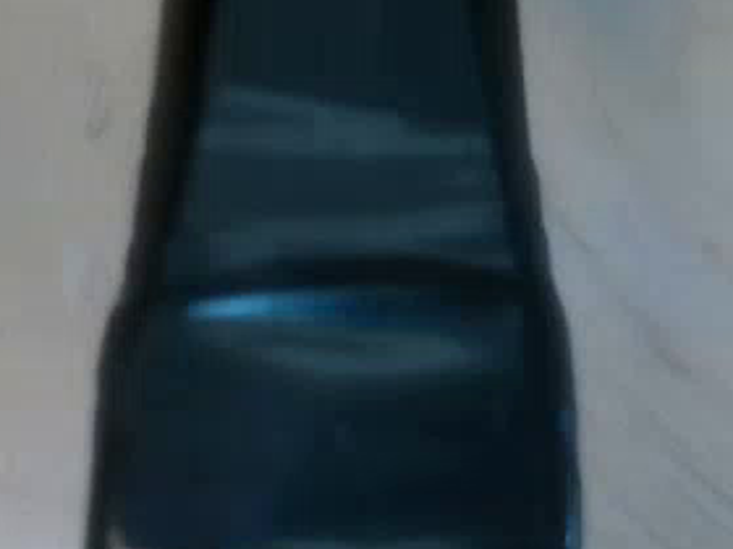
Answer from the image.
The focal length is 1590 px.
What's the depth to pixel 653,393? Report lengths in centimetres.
21.8 cm
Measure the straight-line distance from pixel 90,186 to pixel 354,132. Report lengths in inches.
5.1 in
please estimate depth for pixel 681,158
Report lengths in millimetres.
231 mm
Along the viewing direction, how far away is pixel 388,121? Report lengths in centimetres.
9.8 cm
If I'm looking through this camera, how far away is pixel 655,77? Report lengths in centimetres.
23.6 cm
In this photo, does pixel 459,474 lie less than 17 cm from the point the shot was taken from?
yes
